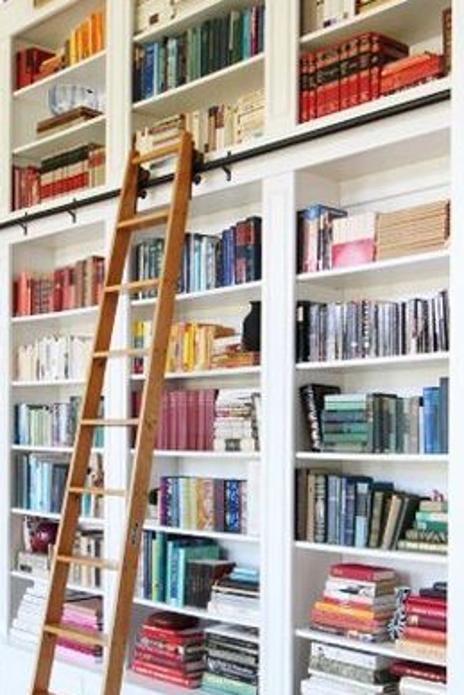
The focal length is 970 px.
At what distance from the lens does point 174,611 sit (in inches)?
131

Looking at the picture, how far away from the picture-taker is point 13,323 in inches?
160

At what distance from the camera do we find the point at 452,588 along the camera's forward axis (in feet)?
7.06

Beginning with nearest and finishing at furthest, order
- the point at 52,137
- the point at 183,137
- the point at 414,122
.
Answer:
1. the point at 414,122
2. the point at 183,137
3. the point at 52,137

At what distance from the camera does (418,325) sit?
8.77ft

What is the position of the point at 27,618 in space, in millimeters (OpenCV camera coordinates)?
(-829, 1100, 3814)

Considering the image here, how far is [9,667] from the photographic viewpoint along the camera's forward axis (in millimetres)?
3717

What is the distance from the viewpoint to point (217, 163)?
3.14 metres

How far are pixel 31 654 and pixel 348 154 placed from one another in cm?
223

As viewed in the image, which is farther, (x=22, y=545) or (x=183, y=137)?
(x=22, y=545)

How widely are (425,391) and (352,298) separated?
539 mm

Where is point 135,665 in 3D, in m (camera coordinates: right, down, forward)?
(-0.34, 1.11, 3.28)

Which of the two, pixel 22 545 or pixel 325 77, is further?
pixel 22 545

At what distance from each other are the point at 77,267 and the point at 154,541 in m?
1.15

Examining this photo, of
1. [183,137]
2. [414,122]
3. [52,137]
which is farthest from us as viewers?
[52,137]

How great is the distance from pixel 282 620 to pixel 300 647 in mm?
113

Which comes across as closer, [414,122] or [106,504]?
[414,122]

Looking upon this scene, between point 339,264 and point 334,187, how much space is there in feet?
1.09

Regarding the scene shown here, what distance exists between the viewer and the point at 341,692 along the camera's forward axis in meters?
2.68

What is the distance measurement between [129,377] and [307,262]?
85 centimetres

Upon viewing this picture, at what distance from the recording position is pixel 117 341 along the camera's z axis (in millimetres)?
3492

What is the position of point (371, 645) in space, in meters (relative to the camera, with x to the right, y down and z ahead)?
(0.39, 0.84, 2.64)

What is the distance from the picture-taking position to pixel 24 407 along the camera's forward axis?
401 cm
